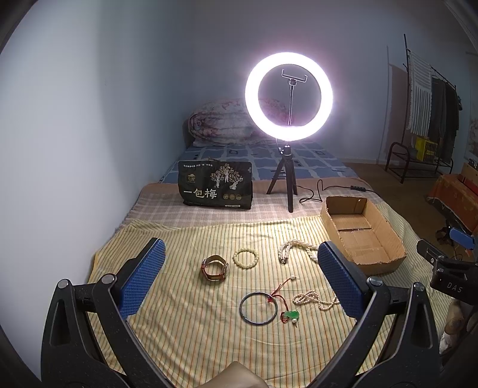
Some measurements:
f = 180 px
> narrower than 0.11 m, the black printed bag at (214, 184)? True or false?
false
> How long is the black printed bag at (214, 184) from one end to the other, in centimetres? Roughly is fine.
approx. 24 cm
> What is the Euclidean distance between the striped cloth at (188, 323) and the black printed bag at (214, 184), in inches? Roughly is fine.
approx. 16 in
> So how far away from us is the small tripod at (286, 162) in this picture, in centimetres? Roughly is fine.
approx. 55 cm
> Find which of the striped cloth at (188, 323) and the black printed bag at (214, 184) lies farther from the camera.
the black printed bag
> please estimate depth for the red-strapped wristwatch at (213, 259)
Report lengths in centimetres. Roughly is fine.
approx. 39 cm
